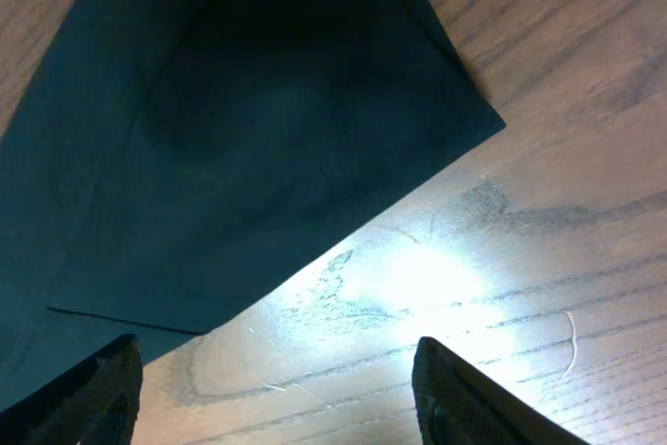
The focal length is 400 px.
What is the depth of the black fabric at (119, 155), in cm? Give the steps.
Real size ≈ 12.8 cm
Edges: (47, 52), (231, 315)
Size in the image = √((231 - 47)² + (315 - 52)²) = 321 px
Distance from the camera = focal length · real size / size in the image = 400 · 12.8 / 321 = 16.0 cm
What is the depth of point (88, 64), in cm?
14.5
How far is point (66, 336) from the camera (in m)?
0.207
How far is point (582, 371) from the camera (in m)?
0.168
